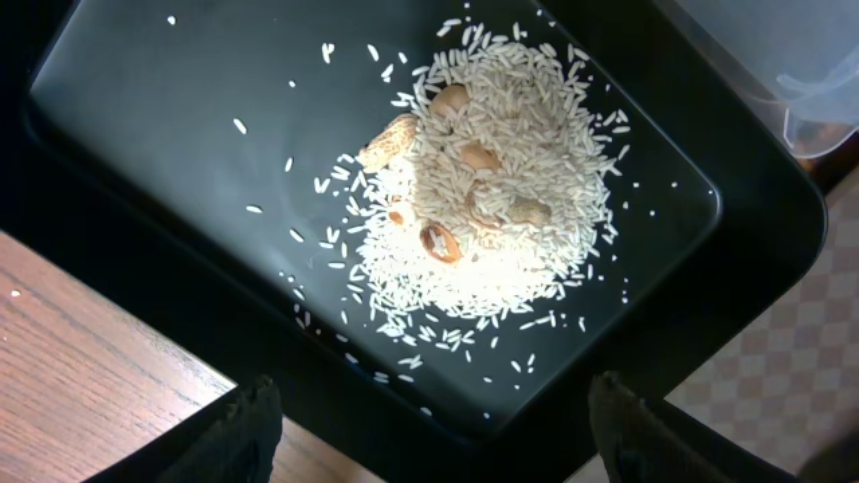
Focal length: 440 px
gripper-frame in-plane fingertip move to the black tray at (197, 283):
9.7 cm to the left and 2.2 cm down.
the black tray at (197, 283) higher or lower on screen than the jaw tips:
Higher.
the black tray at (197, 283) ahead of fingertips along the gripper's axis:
8.3 cm.
